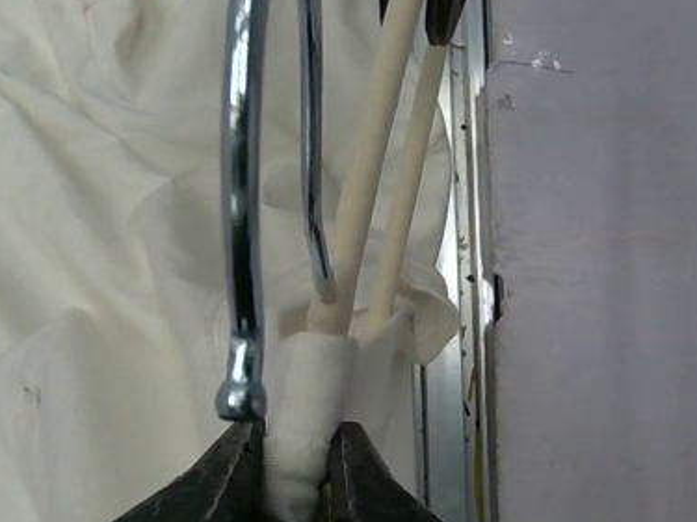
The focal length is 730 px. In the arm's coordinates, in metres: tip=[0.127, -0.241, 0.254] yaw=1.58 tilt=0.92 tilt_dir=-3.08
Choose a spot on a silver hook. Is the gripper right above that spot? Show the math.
Silver hook: pixel (240, 400)
Spot straight below the gripper: (349, 403)
Error right in the picture ≈ -0.008 m
Error up in the picture ≈ 0.008 m
Picture right, in the arm's axes = (cos(yaw), sin(yaw)) = (cos(1.58), sin(1.58)) = (-0.009, 1.000)
Picture up, in the arm's axes = (-sin(yaw), cos(yaw)) = (-1.000, -0.009)
Move = error right · picture right + error up · picture up = -0.008 · (-0.009, 1.000) + 0.008 · (-1.000, -0.009) = (-0.008, -0.008) m
Target = tip + move = (0.127, -0.241) + (-0.008, -0.008) = (0.119, -0.249) m
Length of the move = √((-0.008)² + (-0.008)²) = 0.011 m
Lined up (within 0.02 m)? 0.011 < 0.02, so yes
